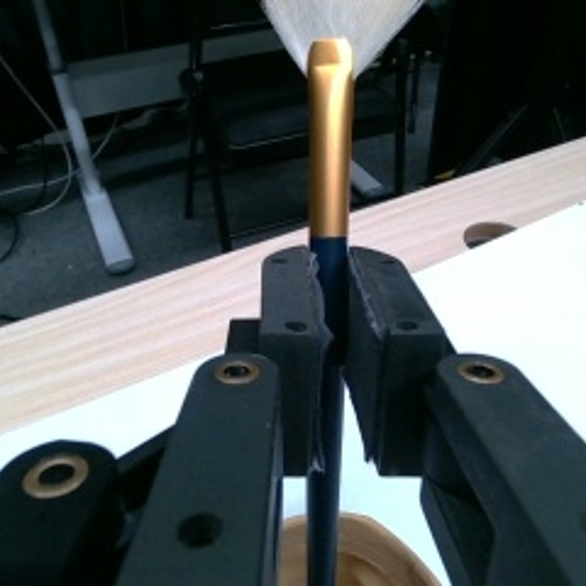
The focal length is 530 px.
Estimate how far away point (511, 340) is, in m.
0.287
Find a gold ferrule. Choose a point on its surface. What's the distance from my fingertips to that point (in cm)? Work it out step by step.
Where the fingertips would meet: at (340, 302), depth ≈ 11.2 cm
Gold ferrule: at (330, 59), depth ≈ 9.4 cm
Ahead = object depth − fingertip depth = 9.4 − 11.2 = -1.8 cm
Right of the fingertips ≈ -0.3 cm
Down from the fingertips ≈ -4.4 cm
Total distance = √(ahead² + right² + down²) = √((-1.8)² + (-0.3)² + (-4.4)²) = 4.8 cm
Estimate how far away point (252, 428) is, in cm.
6.3
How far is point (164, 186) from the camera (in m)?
1.603
